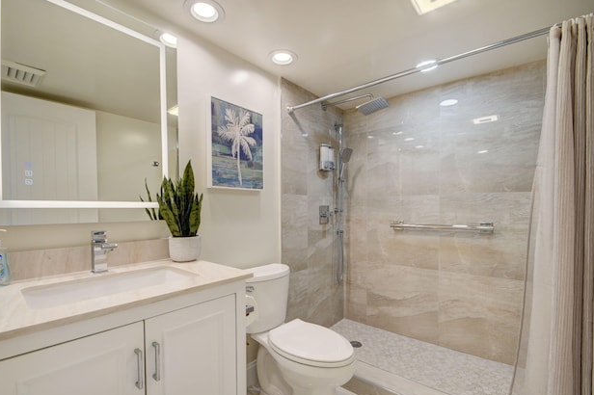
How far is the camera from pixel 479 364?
1992 millimetres

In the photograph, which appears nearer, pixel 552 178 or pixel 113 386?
pixel 113 386

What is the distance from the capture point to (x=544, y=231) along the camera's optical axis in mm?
1055

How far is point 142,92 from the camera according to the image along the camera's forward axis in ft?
4.62

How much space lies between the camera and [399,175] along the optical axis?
8.08 feet

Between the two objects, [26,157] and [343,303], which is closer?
[26,157]

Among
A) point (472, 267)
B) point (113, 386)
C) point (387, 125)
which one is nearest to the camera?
point (113, 386)

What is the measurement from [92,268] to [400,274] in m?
2.25

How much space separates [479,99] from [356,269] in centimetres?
181

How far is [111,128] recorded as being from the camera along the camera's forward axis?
4.24 ft

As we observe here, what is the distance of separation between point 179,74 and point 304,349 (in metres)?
1.64

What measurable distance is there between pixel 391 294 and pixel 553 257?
63.6 inches

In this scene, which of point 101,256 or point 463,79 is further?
point 463,79

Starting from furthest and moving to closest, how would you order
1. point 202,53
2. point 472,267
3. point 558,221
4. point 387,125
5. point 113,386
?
point 387,125
point 472,267
point 202,53
point 558,221
point 113,386

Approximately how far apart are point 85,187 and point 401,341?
8.21ft

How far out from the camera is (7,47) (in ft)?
3.34

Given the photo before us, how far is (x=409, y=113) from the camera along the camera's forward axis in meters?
2.43

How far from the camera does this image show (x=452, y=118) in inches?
87.6

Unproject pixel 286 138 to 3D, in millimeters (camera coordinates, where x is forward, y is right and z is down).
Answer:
(2127, -80, -468)

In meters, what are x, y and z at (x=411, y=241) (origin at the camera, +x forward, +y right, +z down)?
(2.39, 1.01, 0.39)

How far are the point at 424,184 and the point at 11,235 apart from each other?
2.57 meters

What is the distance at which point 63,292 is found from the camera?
101 cm

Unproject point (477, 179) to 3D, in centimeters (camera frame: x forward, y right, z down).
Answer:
(211, 141, -14)
